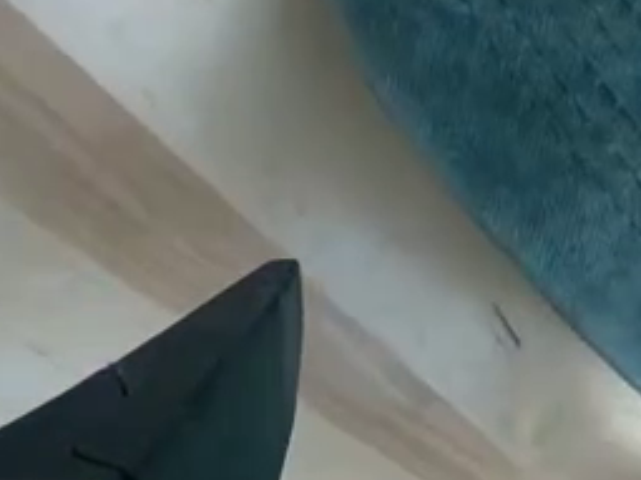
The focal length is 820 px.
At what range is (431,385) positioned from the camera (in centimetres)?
16.0

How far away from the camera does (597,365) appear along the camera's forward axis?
17.8 cm

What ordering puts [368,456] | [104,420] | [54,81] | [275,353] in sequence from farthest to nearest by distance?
[368,456] → [54,81] → [275,353] → [104,420]

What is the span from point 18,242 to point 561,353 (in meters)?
0.109

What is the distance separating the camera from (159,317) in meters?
0.133

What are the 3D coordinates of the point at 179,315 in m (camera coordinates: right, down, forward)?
(-0.021, 0.011, 0.134)

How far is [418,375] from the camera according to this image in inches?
6.21

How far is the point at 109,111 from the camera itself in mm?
120

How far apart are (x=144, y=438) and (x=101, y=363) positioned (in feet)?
0.221

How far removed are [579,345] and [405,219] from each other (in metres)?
0.056

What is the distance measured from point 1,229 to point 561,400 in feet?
0.384

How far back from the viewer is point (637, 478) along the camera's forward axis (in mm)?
195

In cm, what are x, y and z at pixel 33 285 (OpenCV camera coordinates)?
(-4.0, 0.6, 12.4)

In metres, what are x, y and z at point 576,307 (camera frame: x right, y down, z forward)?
(0.038, 0.010, 0.119)

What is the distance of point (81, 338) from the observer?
129 millimetres

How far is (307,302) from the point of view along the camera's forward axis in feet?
0.469

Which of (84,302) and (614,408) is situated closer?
(84,302)

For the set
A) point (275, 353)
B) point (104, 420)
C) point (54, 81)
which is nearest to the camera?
point (104, 420)

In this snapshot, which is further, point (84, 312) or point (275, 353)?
point (84, 312)

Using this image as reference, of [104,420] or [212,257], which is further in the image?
[212,257]

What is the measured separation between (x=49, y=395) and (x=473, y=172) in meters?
0.071

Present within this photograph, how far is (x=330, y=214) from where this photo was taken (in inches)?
5.51
